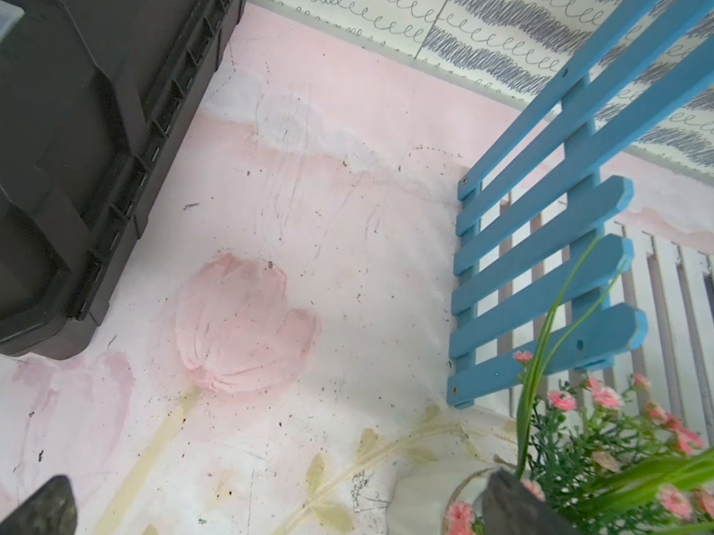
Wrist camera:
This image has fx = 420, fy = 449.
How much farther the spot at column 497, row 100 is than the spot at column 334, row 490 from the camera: 0.237 metres.
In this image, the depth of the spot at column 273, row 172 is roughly 0.373 metres.
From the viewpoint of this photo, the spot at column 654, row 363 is 0.411 metres away.
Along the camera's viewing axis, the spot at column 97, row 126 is 0.178 metres out.
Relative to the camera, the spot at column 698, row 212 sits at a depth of 0.547 metres.
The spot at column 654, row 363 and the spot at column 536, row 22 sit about 0.330 metres from each other.
